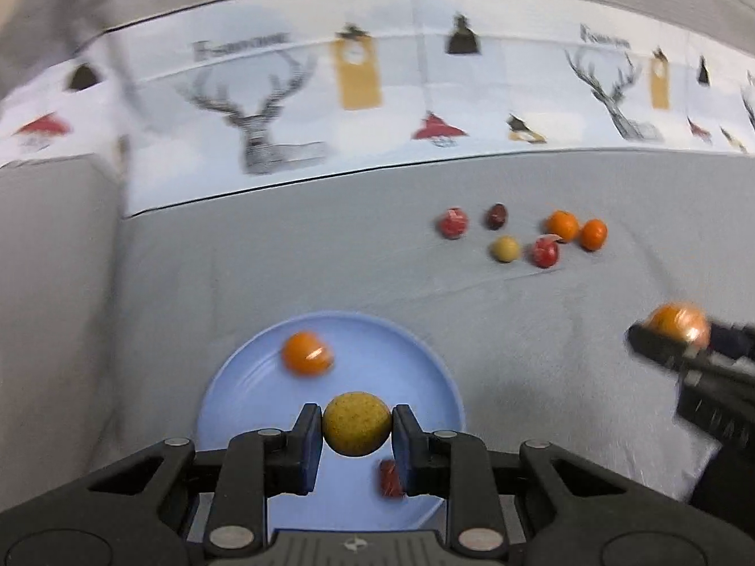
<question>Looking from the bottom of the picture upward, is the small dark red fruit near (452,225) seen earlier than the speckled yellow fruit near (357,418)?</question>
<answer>no</answer>
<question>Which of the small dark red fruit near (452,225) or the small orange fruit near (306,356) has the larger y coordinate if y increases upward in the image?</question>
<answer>the small dark red fruit</answer>
